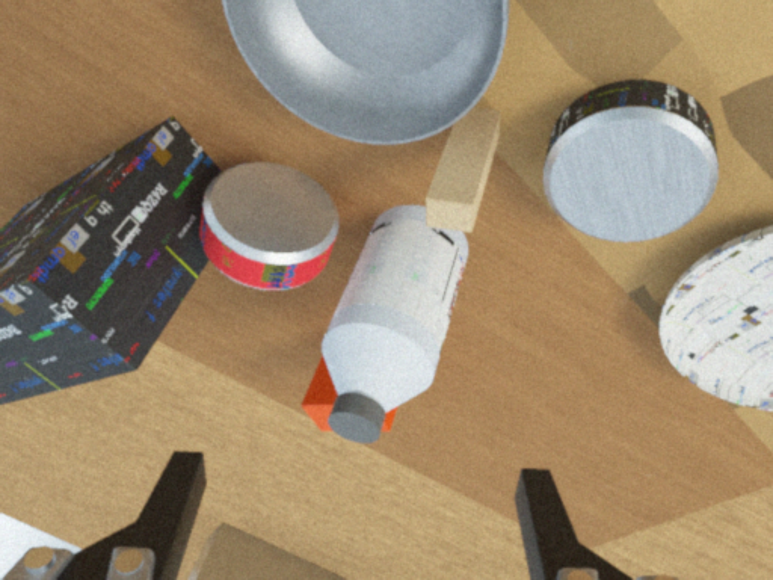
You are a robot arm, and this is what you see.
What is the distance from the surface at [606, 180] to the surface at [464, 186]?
3.1 in
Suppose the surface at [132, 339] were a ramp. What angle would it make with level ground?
90°
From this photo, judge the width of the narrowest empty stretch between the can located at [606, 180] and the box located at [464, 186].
1.1 in
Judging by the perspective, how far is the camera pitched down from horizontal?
41°
